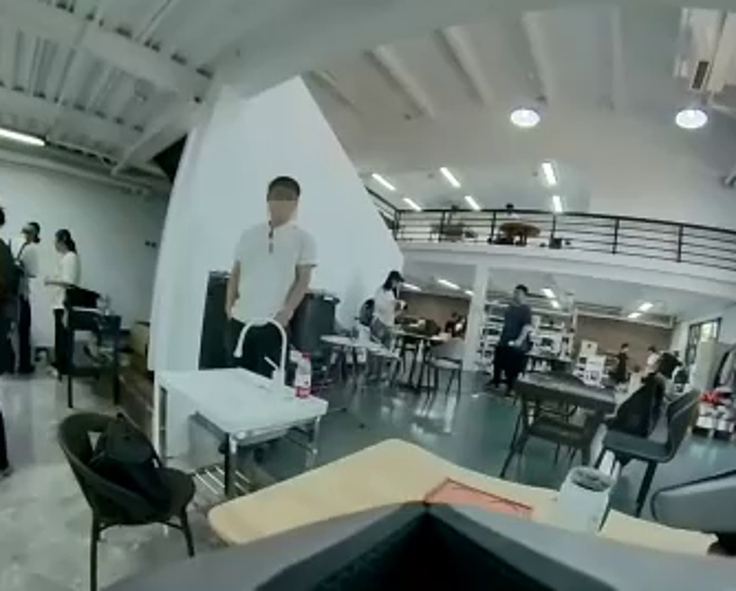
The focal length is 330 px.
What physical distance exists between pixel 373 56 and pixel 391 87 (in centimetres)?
95.7

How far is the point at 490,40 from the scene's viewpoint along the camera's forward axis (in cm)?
509.8

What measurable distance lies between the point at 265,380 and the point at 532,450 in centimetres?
215.4

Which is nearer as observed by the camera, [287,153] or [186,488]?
[186,488]

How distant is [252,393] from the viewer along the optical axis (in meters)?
1.40

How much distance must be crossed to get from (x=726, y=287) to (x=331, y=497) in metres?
6.71

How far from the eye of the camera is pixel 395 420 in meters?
2.81

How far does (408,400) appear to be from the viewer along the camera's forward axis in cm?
354.6

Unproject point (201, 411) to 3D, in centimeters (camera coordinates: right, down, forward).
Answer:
(-62.7, 41.0, 115.0)

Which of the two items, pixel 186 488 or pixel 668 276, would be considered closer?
pixel 186 488

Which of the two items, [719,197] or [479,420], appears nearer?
[479,420]

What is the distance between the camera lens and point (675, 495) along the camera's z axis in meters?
0.13

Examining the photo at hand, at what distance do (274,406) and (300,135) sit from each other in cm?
313.8

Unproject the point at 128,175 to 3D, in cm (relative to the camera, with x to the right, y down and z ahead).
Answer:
(-322.6, -166.3, 407.9)

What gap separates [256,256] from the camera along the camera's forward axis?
1840mm

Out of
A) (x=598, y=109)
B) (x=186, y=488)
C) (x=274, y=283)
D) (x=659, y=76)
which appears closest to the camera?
(x=186, y=488)

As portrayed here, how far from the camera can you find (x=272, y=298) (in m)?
1.80

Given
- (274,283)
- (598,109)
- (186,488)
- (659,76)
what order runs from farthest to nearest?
1. (598,109)
2. (659,76)
3. (274,283)
4. (186,488)

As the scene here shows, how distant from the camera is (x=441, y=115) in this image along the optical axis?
7411mm

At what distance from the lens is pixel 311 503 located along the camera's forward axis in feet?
2.32

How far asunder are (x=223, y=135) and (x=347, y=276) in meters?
2.40

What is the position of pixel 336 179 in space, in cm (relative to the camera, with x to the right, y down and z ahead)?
(-41.3, -144.0, 414.1)

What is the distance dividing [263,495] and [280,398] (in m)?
0.68
